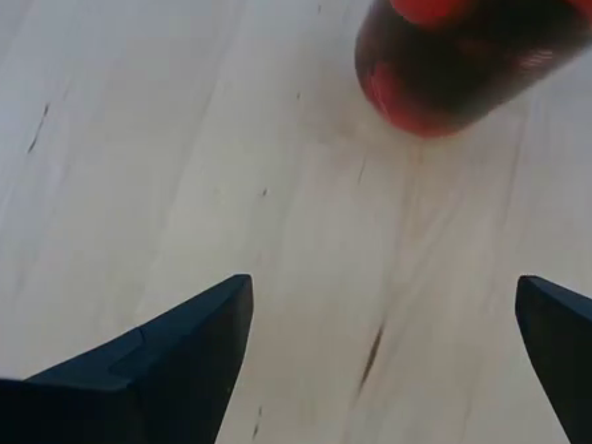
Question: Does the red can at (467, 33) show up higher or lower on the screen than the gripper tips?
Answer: higher

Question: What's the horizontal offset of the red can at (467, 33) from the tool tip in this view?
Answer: right: 2.5 cm

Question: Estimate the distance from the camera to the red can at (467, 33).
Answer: approx. 12.0 cm

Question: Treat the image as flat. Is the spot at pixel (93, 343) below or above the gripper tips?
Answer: below

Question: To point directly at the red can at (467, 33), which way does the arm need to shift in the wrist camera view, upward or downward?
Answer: up

